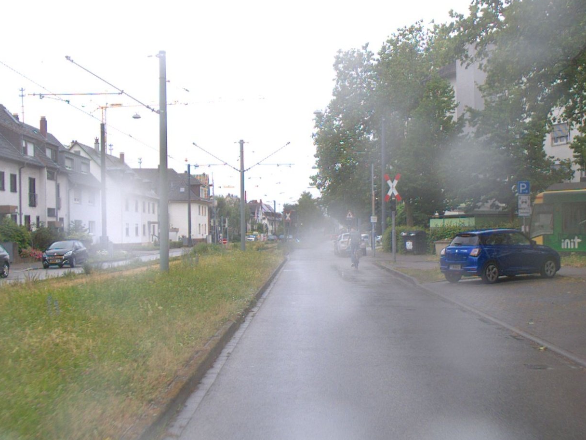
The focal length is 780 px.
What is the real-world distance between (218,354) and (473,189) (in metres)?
36.4

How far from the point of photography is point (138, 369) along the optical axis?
757 centimetres

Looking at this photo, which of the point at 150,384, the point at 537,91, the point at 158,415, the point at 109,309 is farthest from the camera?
the point at 537,91

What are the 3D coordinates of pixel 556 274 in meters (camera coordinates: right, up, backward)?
(8.16, -1.62, -23.85)

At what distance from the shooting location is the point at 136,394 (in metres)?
6.51

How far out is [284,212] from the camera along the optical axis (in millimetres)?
77249

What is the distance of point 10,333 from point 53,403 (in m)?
3.96

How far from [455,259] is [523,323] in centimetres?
976

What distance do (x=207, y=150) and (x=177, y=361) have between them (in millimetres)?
41991

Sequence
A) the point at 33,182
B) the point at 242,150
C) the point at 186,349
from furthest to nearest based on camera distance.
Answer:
the point at 33,182, the point at 242,150, the point at 186,349

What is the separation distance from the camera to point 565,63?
24227 mm

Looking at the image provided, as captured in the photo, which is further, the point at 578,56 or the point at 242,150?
the point at 242,150

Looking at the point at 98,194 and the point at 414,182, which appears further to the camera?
the point at 98,194

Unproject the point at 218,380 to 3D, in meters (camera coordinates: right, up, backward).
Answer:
(-0.78, -1.60, -8.11)

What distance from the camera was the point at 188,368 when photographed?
8.06 metres

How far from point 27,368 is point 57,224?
187ft

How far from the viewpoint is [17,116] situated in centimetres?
7243

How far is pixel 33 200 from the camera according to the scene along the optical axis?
197 feet

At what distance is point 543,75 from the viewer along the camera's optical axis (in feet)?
79.7

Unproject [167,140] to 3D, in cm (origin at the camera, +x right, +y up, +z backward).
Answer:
(-398, 241, -2496)

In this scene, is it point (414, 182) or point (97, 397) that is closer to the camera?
point (97, 397)

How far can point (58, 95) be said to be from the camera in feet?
83.0

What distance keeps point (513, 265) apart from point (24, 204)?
1742 inches
